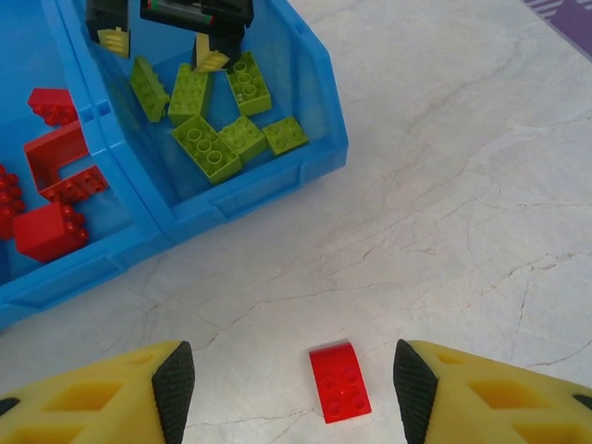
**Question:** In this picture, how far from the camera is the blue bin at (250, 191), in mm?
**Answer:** Approximately 269 mm.

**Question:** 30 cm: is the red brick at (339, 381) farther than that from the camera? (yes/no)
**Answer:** No.

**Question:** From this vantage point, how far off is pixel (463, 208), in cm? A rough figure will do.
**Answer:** Approximately 31 cm.

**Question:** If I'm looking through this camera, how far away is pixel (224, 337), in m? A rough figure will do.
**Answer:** Approximately 0.28 m.

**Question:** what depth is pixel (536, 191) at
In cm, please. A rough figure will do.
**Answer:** Approximately 31 cm.

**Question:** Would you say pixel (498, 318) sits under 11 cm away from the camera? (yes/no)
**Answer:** No.

